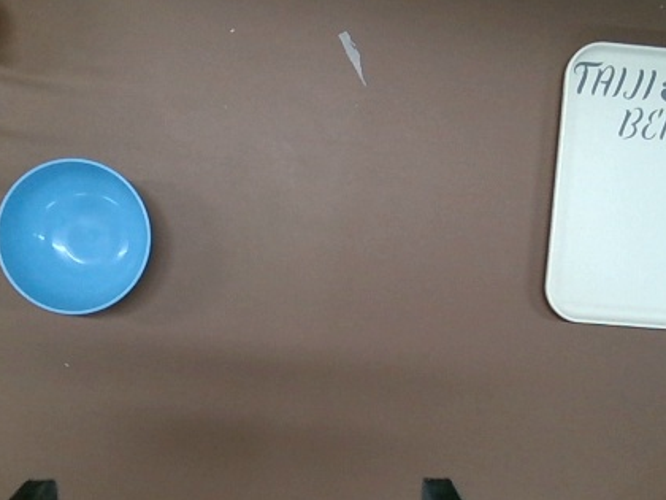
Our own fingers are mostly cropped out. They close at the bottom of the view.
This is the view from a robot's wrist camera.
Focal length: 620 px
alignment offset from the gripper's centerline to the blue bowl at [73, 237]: 182 mm to the left, then 47 mm up
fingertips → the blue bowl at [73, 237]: 448 mm
